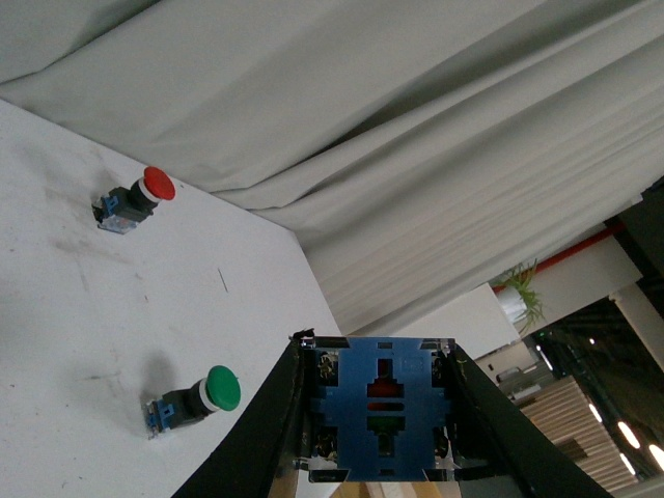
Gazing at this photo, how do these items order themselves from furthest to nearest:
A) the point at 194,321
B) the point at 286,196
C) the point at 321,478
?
1. the point at 286,196
2. the point at 194,321
3. the point at 321,478

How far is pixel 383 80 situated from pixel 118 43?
12.65 inches

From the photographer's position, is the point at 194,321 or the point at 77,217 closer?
the point at 77,217

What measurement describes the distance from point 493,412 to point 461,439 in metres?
0.012

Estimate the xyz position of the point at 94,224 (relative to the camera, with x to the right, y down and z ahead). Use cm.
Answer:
(-23.4, -3.0, 40.5)

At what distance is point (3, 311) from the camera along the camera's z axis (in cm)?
28.5

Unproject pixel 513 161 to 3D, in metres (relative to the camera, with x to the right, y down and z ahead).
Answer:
(0.364, -0.189, 0.829)

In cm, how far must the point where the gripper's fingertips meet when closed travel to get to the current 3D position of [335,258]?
85.9

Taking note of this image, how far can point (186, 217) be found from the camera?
0.567 meters

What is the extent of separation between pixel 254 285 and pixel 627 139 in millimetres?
981

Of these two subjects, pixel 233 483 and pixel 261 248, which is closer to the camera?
pixel 233 483

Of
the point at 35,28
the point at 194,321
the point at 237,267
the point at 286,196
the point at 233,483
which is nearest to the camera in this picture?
the point at 233,483

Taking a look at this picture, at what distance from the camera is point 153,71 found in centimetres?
38.7

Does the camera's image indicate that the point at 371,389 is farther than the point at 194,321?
No

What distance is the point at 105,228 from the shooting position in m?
0.412

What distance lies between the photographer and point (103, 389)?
1.054 ft

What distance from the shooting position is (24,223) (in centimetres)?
33.6

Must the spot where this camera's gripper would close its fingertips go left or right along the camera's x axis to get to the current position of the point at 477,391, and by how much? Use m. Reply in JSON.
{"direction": "right", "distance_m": 0.019}

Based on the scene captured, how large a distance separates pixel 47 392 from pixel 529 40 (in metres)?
0.710

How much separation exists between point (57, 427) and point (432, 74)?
59.5 centimetres

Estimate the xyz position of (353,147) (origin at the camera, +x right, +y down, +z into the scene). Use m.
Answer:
(0.034, -0.173, 0.667)

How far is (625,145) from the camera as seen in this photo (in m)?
1.041

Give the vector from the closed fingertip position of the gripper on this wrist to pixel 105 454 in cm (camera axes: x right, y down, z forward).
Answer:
(-17.3, 12.3, 19.5)

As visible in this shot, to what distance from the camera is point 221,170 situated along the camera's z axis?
60.0cm

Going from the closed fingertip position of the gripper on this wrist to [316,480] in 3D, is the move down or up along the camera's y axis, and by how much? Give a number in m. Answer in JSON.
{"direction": "down", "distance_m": 0.026}

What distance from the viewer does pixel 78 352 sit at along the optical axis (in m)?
0.320

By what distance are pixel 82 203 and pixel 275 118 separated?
9.94 inches
